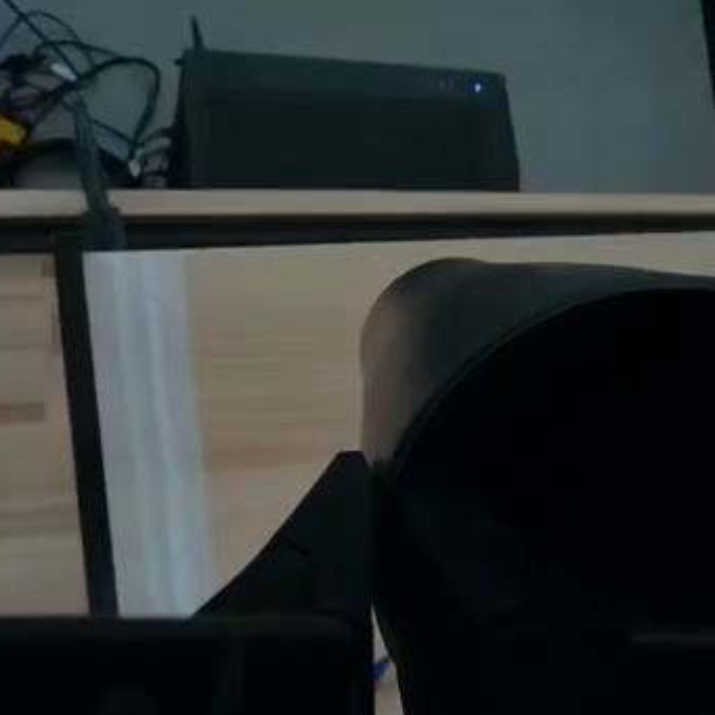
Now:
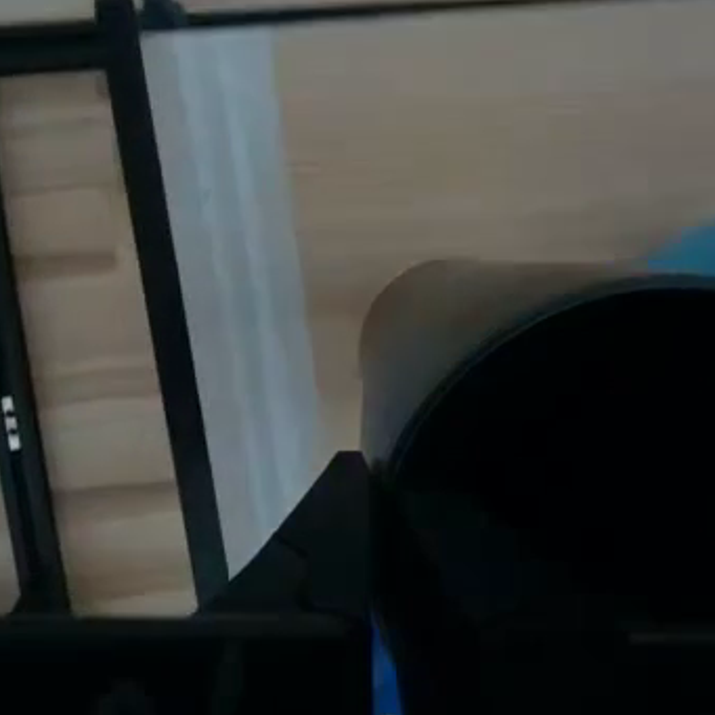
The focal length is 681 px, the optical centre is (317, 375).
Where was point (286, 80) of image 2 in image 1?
[193, 284]
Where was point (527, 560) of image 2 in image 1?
on the gripper
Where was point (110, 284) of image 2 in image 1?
[38, 430]
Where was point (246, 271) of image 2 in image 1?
[155, 427]
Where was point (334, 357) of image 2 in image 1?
[224, 497]
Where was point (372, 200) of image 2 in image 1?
[257, 374]
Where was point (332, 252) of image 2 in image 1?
[225, 413]
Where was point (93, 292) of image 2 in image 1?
[22, 437]
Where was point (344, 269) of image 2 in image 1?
[234, 427]
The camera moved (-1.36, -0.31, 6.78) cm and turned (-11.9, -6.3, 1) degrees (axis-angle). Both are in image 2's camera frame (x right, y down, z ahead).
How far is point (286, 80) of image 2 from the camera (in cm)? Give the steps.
In image 1: (193, 284)
Lens distortion: small
With the camera's turn undone = (193, 284) rotated by (11.9, 6.3, -1) degrees = (262, 138)
Disparity in y = 138 - 80 = 58 px
Pixels from centre = 138 - 375 = -237 px
Depth = (focal length * move down - pixels from centre * move ahead) / disparity = (681 * (-0.31) - (-237) * 6.78) / 58 = (-211.11 - (-1606.86)) / 58 = 1395.75 / 58 = 24.1 cm
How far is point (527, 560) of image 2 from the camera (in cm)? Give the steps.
In image 1: it moves with the camera, so can't triangulate
Depth by eye ~ 7.0 cm
